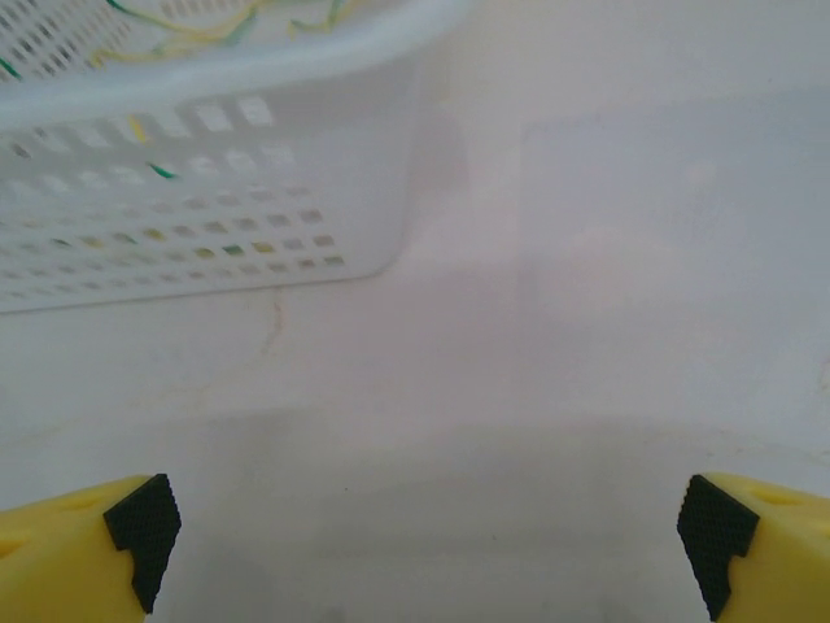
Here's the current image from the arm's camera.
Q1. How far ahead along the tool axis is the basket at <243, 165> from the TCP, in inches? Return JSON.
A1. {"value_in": 2.5}

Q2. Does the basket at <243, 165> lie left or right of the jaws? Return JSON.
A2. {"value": "left"}

